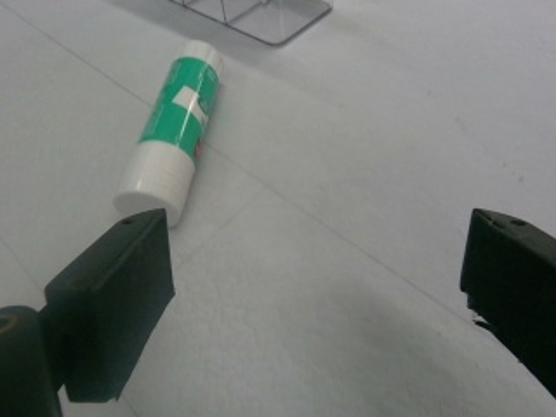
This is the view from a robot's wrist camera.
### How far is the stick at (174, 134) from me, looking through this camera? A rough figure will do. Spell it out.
fifteen centimetres

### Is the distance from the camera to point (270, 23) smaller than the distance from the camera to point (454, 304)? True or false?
false

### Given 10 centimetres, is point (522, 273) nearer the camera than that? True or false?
true

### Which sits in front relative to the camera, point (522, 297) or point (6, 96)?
point (522, 297)

